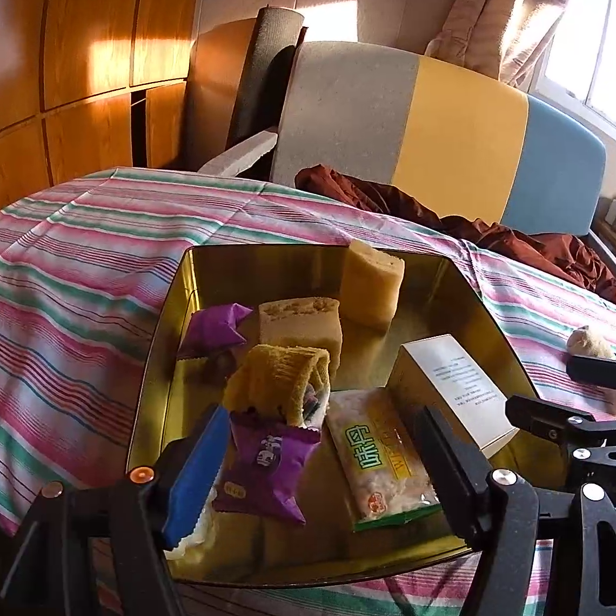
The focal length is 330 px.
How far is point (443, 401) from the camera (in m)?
0.196
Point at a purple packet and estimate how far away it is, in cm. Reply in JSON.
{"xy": [274, 450], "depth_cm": 17.5}
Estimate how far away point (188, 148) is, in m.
1.182
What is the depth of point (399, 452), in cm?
19.7
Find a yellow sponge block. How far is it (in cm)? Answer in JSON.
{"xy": [373, 275], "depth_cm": 28.6}
